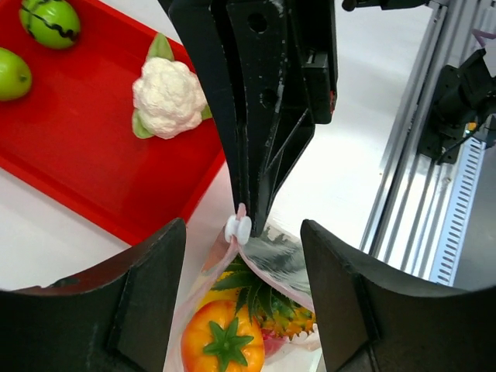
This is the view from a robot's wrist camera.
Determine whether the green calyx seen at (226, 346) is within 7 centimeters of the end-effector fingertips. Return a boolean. false
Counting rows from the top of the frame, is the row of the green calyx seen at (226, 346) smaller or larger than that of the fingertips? larger
